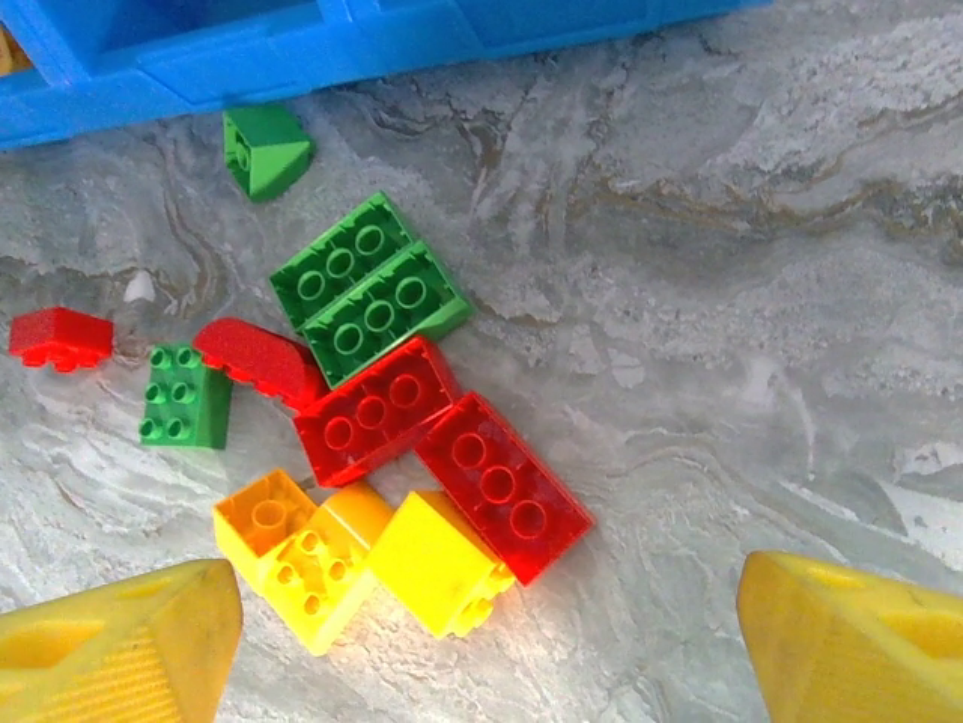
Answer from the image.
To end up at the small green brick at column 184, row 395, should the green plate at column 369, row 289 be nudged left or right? left
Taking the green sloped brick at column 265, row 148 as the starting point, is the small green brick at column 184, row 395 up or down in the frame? down
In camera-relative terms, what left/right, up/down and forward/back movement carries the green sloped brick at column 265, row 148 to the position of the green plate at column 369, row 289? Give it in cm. right 5.3, then down 6.8, then back 2.5
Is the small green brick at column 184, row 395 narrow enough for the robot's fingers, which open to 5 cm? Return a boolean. true
